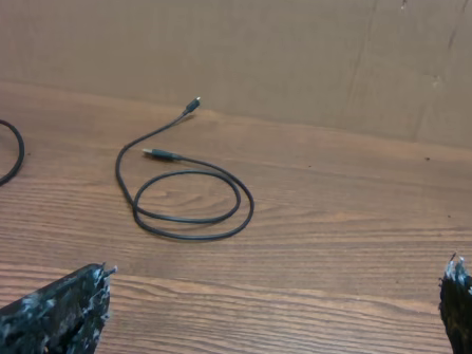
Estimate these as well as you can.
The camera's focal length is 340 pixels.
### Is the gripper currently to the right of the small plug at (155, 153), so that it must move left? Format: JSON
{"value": true}

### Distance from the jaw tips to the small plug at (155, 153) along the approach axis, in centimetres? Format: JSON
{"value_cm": 33.4}

